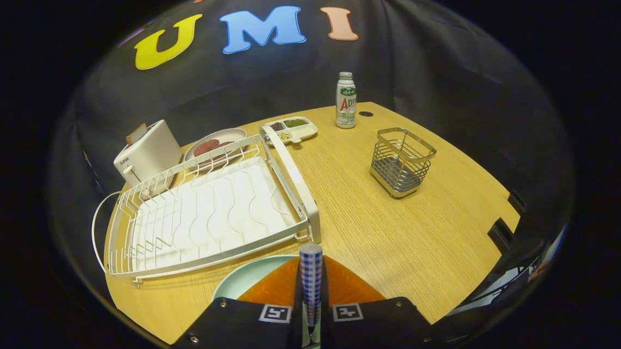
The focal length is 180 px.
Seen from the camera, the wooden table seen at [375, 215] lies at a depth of 0.262 m.
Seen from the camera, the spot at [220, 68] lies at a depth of 0.512 m.
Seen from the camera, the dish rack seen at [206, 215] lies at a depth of 0.286 m.
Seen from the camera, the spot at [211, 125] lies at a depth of 0.648 m.
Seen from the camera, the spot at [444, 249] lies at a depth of 0.185 m.
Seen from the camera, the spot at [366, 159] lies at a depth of 0.392 m.
